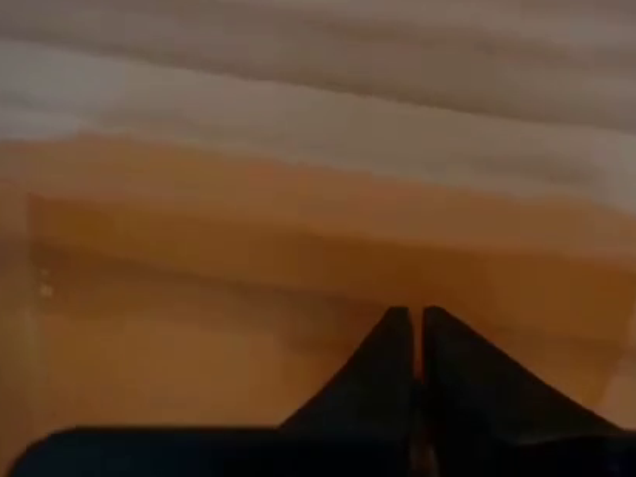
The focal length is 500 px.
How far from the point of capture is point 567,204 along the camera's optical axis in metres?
0.131

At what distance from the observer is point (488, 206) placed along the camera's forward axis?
13.2cm

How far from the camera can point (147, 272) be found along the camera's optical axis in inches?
5.65

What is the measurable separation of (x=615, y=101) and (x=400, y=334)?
0.089m

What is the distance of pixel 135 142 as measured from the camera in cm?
13.3

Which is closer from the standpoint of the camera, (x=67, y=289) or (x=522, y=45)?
(x=522, y=45)

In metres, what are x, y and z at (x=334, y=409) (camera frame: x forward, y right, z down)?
(0.063, 0.002, 0.022)

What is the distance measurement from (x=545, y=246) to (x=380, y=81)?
6.4 cm

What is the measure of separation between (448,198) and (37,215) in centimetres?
10.9

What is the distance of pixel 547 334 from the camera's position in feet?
0.464

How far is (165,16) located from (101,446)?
0.114m

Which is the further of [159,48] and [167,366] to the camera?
[167,366]

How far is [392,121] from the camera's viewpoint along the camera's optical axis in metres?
0.128

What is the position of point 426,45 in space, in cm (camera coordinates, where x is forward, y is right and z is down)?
(12.2, 2.7, -4.8)

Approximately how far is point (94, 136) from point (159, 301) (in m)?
0.047

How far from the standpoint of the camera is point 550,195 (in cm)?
13.1

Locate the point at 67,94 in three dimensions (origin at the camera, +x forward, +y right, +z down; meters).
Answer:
(0.132, -0.062, -0.036)

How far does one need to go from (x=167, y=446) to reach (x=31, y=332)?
13.7 cm

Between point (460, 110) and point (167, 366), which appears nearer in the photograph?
point (460, 110)

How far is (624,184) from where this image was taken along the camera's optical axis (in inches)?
5.08

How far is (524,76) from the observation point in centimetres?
12.3
